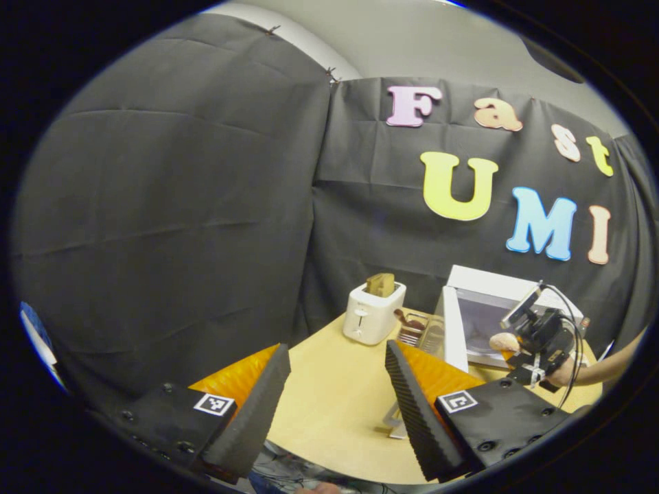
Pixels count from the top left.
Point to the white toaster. (373, 315)
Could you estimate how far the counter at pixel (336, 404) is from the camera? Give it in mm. Seen from the camera, the counter at pixel (336, 404) lies at a depth of 352 mm.
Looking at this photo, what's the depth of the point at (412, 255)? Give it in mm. From the viewpoint of this photo, the point at (412, 255) is 917 mm away.
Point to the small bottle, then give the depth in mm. I'd need a view that shows the small bottle, and this one doesn't.
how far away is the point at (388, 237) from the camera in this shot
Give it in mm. In this image, the depth of the point at (388, 237) is roughly 958 mm.
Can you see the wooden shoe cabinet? no
